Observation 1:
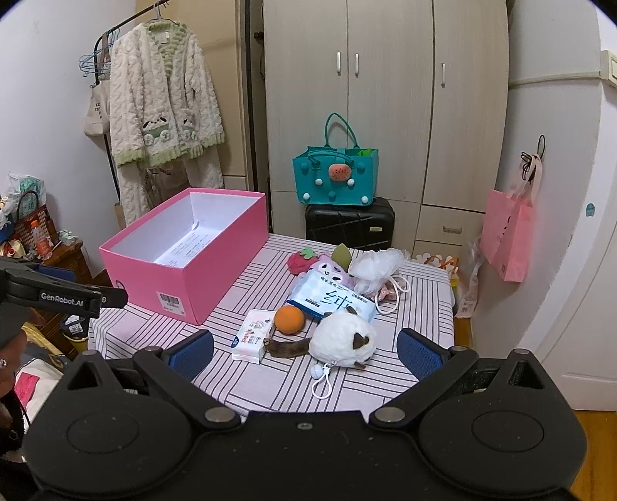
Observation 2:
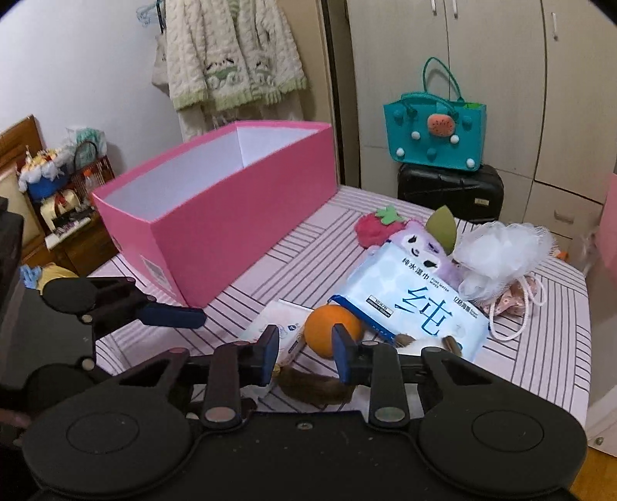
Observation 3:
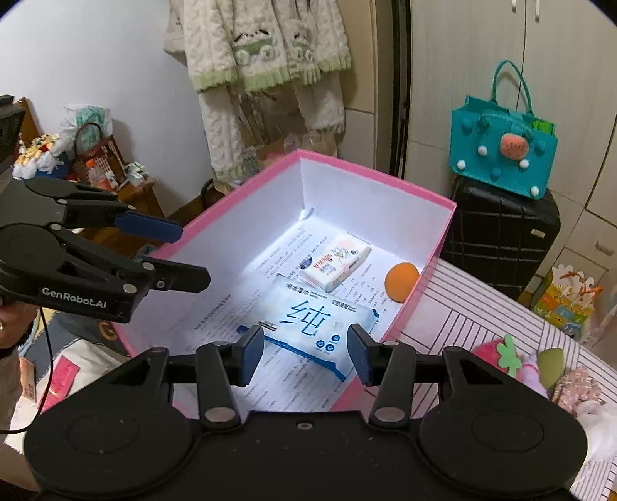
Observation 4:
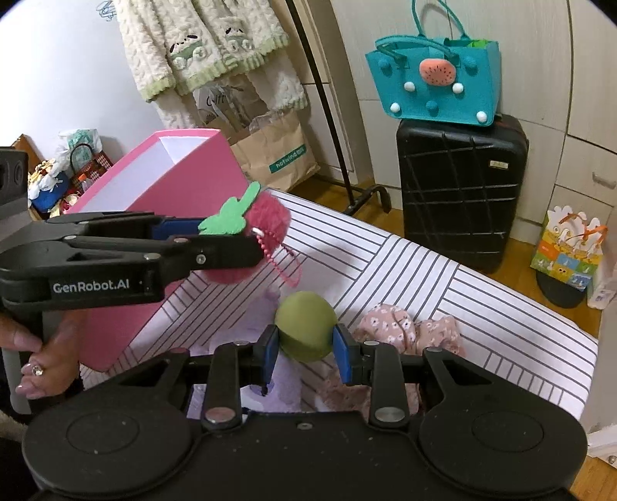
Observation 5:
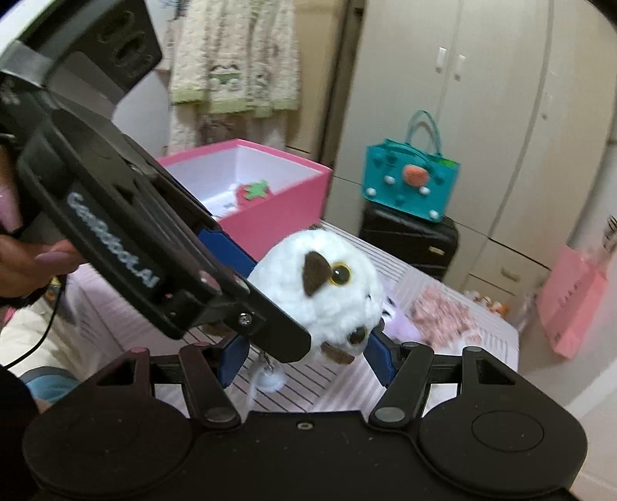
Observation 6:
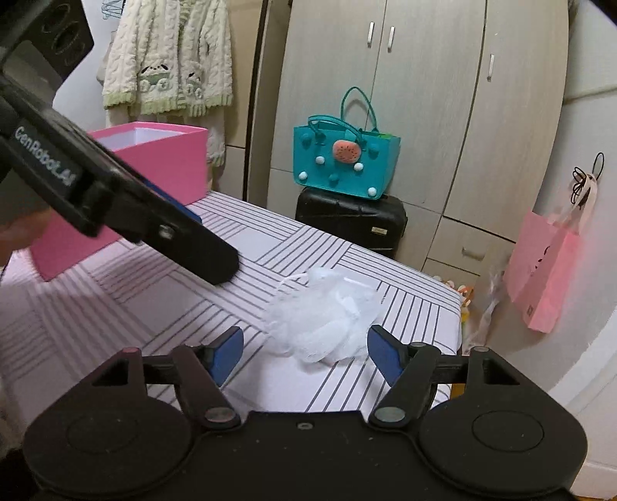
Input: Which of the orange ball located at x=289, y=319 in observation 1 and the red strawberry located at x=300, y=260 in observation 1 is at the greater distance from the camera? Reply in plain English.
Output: The red strawberry, I'd say.
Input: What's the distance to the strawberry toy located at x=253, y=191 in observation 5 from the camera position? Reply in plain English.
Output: The strawberry toy located at x=253, y=191 in observation 5 sits about 0.435 meters away.
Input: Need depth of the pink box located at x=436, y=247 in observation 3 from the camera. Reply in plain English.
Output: I'd say 0.218 meters.
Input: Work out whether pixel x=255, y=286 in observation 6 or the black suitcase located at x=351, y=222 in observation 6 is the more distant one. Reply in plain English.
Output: The black suitcase located at x=351, y=222 in observation 6 is the more distant one.
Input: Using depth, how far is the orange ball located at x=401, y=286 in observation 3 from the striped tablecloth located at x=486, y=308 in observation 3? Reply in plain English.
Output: About 0.117 meters apart.
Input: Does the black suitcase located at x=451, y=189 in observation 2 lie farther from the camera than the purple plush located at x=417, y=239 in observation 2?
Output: Yes.
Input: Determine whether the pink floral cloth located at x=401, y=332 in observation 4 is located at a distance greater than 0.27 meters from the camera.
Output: No.
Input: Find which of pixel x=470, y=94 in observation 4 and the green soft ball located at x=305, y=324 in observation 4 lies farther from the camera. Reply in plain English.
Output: Pixel x=470, y=94 in observation 4 is the farther one.
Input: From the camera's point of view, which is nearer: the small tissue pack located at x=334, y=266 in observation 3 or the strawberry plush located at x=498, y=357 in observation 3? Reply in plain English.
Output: The strawberry plush is closer.
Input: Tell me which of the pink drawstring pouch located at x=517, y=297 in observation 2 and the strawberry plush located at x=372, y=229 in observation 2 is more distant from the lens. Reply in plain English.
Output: The strawberry plush, by depth.
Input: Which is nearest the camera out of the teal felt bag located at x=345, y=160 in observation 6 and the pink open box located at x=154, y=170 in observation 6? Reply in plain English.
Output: It looks like the pink open box is nearer.
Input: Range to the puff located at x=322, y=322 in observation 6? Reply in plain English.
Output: 0.188 meters.
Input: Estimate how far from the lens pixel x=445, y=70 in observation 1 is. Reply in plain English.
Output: 0.844 meters from the camera.
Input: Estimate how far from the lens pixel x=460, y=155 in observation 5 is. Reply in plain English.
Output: 0.882 meters or so.
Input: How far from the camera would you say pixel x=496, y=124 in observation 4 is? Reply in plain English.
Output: Depth: 0.526 meters.
